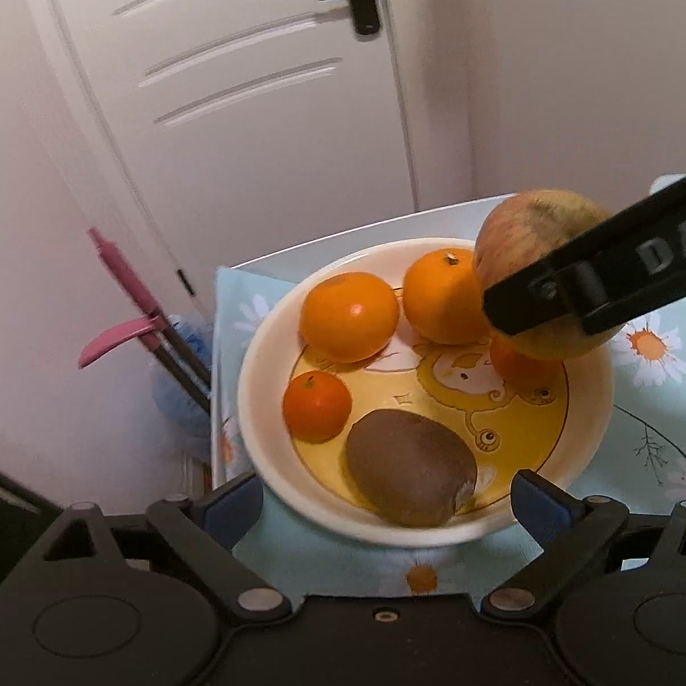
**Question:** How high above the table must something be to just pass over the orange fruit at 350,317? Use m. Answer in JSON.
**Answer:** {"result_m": 0.043}

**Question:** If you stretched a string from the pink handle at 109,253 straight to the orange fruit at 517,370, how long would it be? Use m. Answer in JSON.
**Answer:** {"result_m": 0.365}

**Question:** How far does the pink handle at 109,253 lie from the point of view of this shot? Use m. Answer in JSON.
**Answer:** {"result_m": 0.327}

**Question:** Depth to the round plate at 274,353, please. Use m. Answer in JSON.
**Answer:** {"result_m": 0.249}

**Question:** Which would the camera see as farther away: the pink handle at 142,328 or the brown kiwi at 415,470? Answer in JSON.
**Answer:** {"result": "pink handle"}

